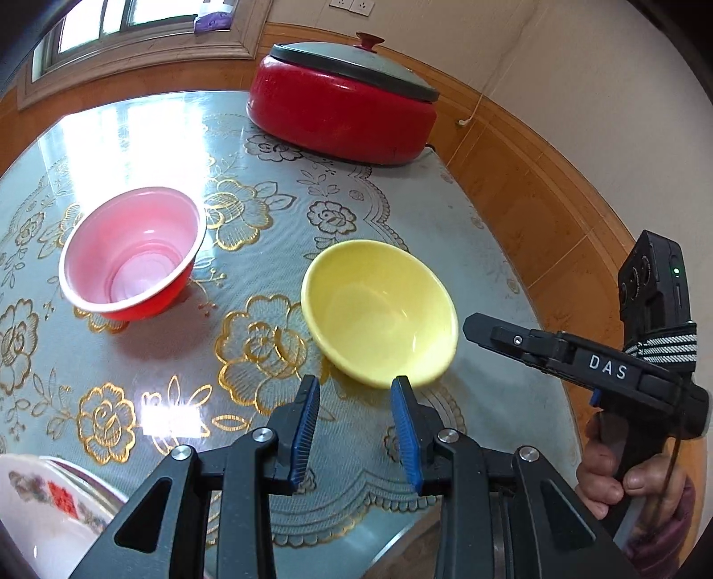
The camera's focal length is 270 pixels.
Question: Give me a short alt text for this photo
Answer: Gripper view of a floral-patterned table with bowls and a red pot.

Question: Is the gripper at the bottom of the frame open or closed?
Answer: Open

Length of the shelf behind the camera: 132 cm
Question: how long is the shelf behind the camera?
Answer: The shelf behind the camera is 132 cm long.

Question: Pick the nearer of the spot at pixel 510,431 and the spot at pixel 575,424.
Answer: spot at pixel 510,431

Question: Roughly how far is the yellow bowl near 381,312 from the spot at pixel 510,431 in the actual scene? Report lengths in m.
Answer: 0.178

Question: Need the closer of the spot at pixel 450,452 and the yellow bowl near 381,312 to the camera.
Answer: spot at pixel 450,452

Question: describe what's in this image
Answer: A black gripper faces a table with a patterned cover holding bowls, plates and a red lidded pot, while a hand at the right holds another black gripper device.

